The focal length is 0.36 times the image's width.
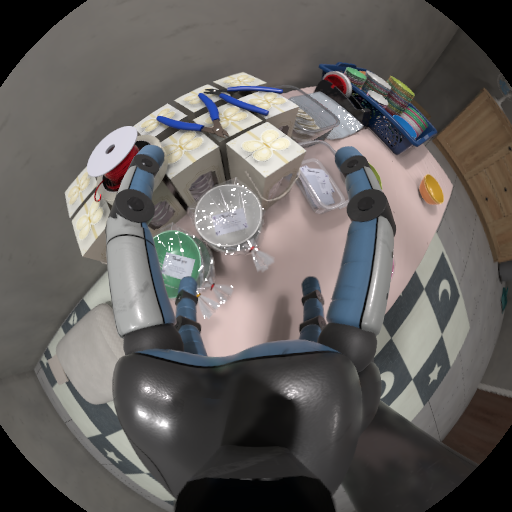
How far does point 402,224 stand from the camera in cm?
31.5

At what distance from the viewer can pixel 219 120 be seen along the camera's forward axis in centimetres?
20.2

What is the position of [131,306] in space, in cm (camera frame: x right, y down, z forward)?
(-3.4, 1.4, 4.1)

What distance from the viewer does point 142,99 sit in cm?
21.7

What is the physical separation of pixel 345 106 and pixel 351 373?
21.93 inches

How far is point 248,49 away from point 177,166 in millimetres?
365

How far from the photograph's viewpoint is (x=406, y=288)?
607 mm

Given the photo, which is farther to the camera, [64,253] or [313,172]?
[64,253]

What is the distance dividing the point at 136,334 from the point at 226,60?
1.601 ft

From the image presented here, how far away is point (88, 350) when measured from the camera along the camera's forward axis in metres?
0.411

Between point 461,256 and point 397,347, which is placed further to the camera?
point 461,256

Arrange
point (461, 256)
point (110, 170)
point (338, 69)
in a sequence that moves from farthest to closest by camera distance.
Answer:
point (461, 256) > point (338, 69) > point (110, 170)

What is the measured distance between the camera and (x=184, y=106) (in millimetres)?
216

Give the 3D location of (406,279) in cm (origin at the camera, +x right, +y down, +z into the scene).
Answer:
(31.4, 4.9, 29.4)

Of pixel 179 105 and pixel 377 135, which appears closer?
pixel 179 105

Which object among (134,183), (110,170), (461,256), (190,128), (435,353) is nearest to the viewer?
(134,183)

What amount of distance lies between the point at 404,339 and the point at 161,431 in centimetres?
92.7

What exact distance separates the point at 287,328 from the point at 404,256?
289 millimetres

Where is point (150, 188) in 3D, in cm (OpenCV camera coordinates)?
(-4.7, -3.0, 7.0)

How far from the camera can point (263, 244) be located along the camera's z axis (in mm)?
294

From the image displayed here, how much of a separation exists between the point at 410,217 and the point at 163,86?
1.986 ft

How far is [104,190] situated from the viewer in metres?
0.157

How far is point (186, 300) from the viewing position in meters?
0.146
